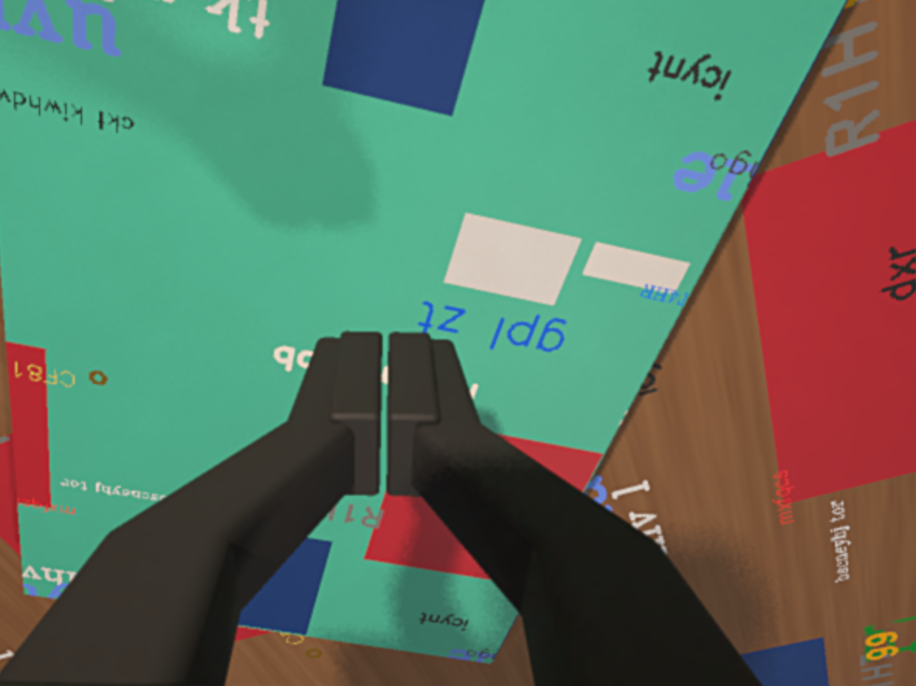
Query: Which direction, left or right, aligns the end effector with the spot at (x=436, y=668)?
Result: In the photo, the spot at (x=436, y=668) is found to the right of the gripper.
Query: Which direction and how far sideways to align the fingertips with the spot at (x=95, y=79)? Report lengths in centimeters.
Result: I need to move sideways to line up with the spot at (x=95, y=79), and the move is 5.0 centimeters left.
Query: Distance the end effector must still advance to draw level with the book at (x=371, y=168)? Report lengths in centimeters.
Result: The approach-axis offset between the TCP and the book at (x=371, y=168) is 2.6 centimeters.
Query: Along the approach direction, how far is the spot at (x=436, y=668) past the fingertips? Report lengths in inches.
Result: Counting only the direction the gripper points, the spot at (x=436, y=668) is ahead of the jaw tips by 1.5 inches.
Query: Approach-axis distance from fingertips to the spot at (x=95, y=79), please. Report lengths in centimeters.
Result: The fingertips would draw level with the spot at (x=95, y=79) after a forward move of 2.6 centimeters.
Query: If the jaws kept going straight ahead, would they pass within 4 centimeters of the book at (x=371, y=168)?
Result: Yes
